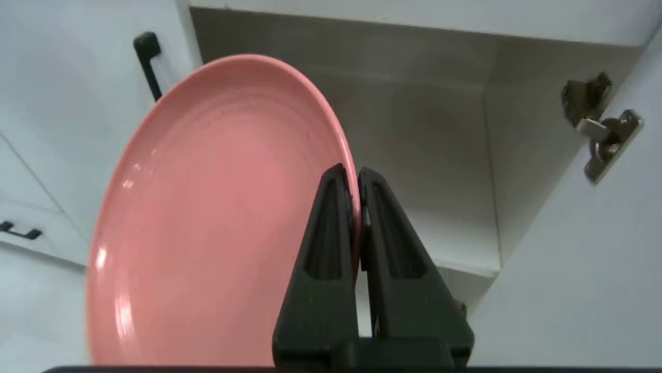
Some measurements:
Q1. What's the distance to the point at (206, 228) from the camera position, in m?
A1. 0.169 m.

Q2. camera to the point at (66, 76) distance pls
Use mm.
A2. 385 mm.

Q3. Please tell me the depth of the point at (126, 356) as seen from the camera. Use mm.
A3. 163 mm.

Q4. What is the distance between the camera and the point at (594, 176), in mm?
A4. 268 mm.

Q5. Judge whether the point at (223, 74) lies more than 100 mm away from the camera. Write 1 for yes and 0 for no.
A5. 1

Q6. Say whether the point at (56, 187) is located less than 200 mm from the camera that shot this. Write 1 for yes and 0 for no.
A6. 0

